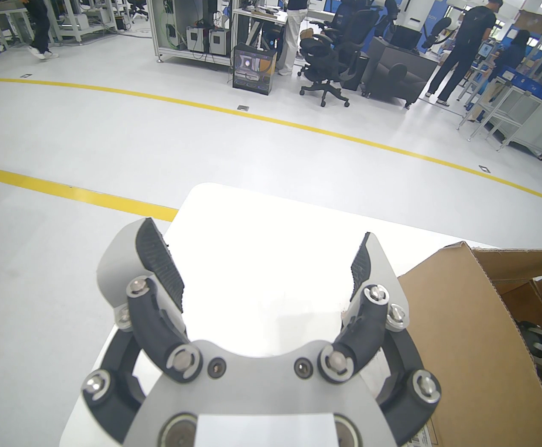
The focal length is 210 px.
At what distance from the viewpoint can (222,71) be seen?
111.18 inches

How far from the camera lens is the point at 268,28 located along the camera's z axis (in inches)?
98.87

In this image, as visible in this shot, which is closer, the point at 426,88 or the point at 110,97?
the point at 110,97

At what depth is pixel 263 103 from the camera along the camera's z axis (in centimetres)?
235.8

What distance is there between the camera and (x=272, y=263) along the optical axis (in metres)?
0.448

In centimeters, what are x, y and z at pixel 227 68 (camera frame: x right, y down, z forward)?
(-64.1, -227.2, 291.1)

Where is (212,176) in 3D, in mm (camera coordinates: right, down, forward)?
(-430, -349, 1495)

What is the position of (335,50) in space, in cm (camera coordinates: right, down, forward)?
(73.5, -195.9, 225.6)

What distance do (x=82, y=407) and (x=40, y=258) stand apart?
1.164 meters

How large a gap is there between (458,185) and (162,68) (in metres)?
3.780

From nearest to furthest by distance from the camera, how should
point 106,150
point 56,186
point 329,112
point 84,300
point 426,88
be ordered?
point 84,300, point 56,186, point 106,150, point 329,112, point 426,88

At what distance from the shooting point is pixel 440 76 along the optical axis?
11.277ft

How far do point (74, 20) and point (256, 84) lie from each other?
341.7 cm

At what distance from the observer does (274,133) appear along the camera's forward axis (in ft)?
6.547

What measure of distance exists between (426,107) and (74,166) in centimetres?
469.0

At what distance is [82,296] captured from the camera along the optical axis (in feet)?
2.905

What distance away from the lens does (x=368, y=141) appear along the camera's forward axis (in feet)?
7.255

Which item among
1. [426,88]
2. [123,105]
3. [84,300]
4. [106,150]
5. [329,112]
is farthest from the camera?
[426,88]

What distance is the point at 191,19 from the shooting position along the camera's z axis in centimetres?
259.3

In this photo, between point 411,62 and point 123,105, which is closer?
point 123,105

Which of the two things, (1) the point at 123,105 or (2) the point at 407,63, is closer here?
(1) the point at 123,105

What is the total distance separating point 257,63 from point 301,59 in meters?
1.808

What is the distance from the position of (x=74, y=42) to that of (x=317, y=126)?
436.5 centimetres
